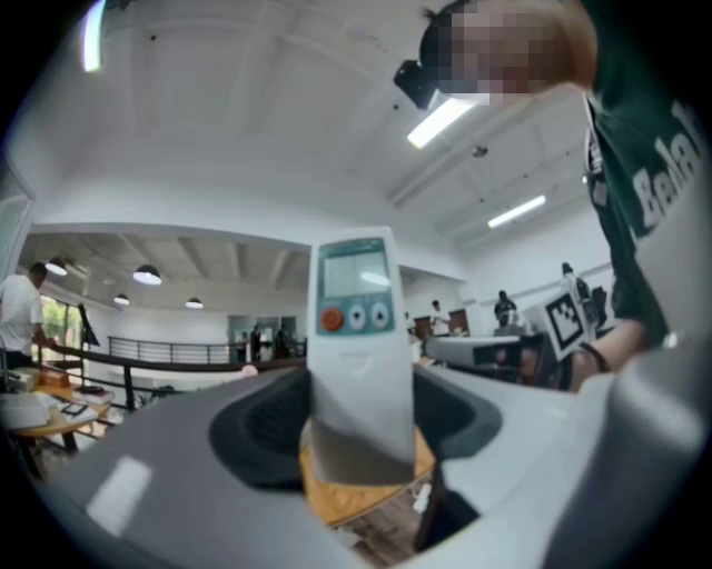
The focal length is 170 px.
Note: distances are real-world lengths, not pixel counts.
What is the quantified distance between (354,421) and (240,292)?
5984 millimetres

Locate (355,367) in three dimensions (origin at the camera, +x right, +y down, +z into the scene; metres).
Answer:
(0.000, 0.044, 0.085)

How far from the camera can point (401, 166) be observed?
234.1cm

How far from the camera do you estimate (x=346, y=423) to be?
76 mm

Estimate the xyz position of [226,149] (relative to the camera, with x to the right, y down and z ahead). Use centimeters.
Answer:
(-157.3, -165.0, 138.9)

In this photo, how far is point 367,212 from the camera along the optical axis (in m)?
2.411

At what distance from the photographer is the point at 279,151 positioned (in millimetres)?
1807

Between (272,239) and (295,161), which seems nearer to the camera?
(272,239)

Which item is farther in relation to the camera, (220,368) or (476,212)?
(476,212)

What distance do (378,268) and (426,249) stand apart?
339.0 cm

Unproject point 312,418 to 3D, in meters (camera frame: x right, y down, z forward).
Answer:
(-0.025, 0.076, 0.079)

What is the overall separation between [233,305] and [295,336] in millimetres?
2259

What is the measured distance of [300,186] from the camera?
6.123 feet

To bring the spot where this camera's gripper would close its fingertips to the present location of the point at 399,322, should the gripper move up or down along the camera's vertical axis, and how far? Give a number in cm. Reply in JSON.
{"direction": "up", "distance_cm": 3.2}

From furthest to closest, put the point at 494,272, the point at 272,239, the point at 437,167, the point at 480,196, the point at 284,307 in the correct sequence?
the point at 284,307, the point at 494,272, the point at 480,196, the point at 437,167, the point at 272,239

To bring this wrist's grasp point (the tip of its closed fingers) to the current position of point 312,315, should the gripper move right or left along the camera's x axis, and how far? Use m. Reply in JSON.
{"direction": "left", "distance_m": 0.034}

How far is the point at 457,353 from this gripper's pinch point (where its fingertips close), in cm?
11.3

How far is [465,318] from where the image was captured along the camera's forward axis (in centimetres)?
415.8

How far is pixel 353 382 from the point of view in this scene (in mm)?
82

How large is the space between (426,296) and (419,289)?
32.6 centimetres

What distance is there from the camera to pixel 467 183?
2.524 metres

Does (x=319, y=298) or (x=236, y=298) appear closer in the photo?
(x=319, y=298)

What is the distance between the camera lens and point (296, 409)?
70 mm

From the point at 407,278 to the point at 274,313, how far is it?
15.039ft

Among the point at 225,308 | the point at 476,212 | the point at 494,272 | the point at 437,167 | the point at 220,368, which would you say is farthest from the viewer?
the point at 225,308

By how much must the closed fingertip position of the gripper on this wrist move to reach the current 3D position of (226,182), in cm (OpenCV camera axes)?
(-138.0, -113.9, 123.9)

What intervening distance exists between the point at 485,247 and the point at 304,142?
4.683 m
